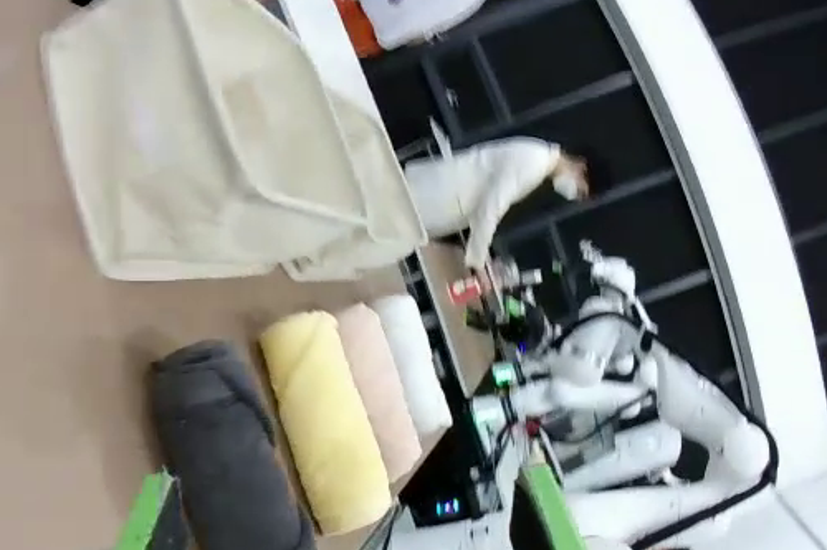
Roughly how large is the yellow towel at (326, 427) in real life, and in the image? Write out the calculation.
True size ≈ 20.8 cm
Endpoints: (290, 318), (360, 526)
Size in the image = √((360 - 290)² + (526 - 318)²) = 219 px
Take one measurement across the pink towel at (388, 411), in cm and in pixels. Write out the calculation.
True size ≈ 20.7 cm
Endpoints: (352, 307), (408, 470)
Size in the image = √((408 - 352)² + (470 - 307)²) = 172 px
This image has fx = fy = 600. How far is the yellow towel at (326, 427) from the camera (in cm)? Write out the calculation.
Distance = focal length × true size / size in the image = 600 × 20.8 / 219 = 57.0 cm
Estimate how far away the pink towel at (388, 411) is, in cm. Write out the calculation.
Distance = focal length × true size / size in the image = 600 × 20.7 / 172 = 72.2 cm
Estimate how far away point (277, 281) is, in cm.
67.7
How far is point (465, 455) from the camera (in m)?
2.112
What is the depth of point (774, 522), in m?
3.066
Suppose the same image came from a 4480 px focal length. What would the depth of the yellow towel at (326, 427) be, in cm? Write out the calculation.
Distance = focal length × true size / size in the image = 4480 × 20.8 / 219 = 425.5 cm
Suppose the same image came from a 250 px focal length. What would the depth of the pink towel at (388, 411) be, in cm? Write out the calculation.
Distance = focal length × true size / size in the image = 250 × 20.7 / 172 = 30.1 cm
